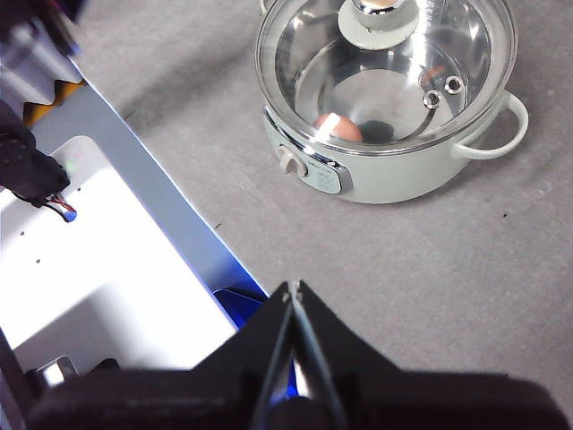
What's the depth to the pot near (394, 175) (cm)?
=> 38cm from the camera.
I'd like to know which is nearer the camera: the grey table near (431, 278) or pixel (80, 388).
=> pixel (80, 388)
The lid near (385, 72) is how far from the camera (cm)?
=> The camera is 48cm from the lid near (385, 72).
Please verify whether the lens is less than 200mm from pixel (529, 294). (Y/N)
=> N
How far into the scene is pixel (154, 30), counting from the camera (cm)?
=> The camera is 62cm from pixel (154, 30).
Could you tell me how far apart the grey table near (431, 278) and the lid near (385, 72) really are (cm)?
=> Somewhere around 25cm.
